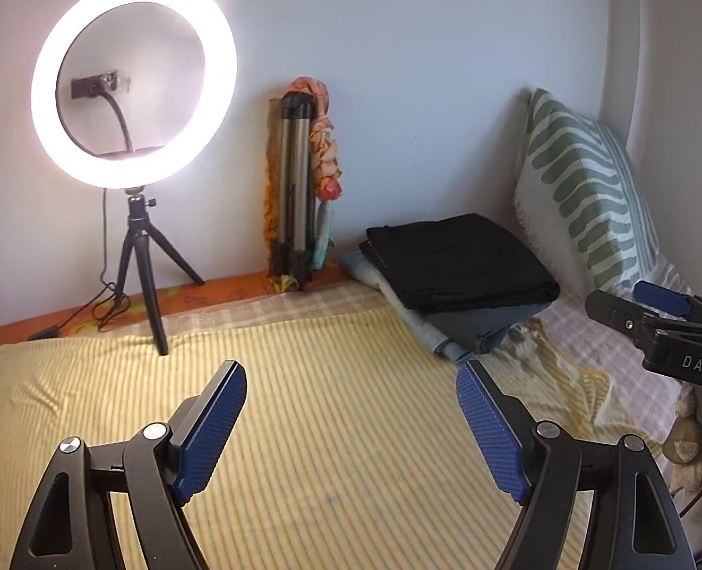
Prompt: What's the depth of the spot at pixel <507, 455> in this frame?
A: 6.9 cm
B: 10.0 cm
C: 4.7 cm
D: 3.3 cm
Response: A

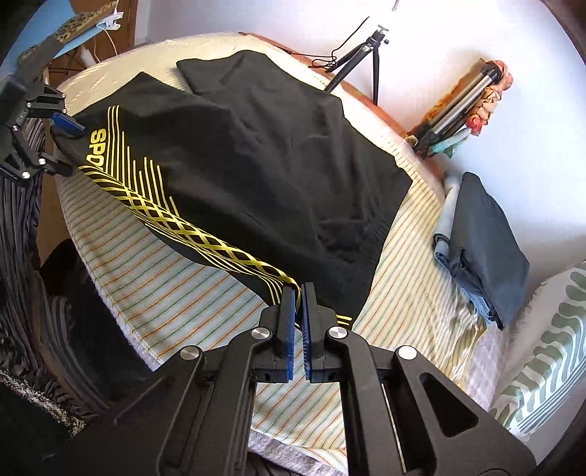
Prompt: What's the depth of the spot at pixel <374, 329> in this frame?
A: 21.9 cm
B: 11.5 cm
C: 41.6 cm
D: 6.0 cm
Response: A

